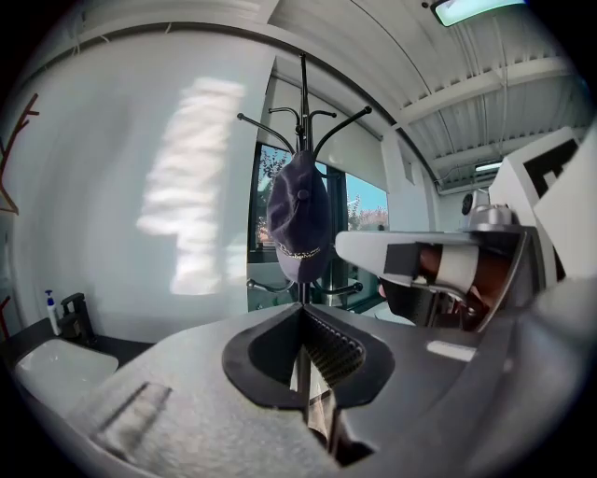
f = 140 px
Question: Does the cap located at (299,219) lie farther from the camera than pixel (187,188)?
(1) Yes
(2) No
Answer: 2

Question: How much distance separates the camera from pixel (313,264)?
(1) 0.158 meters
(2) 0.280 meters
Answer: 2

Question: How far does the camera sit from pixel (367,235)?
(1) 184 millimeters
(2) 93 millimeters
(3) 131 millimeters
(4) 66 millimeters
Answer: 2

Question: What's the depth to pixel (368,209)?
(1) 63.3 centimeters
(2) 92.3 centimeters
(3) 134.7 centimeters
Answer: 3

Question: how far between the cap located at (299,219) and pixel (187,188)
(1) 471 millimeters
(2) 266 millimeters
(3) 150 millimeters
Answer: 1

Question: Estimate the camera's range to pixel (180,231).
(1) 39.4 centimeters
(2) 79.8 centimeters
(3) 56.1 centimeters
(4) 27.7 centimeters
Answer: 1

